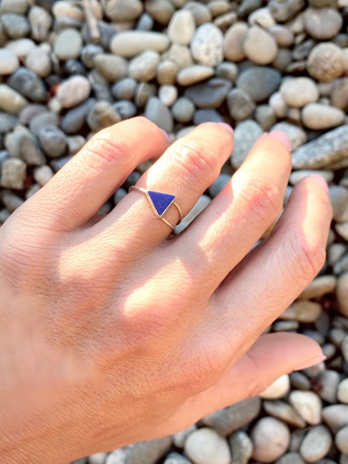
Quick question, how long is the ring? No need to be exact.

0.02 metres

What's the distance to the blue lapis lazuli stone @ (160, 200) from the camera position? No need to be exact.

0.21 metres

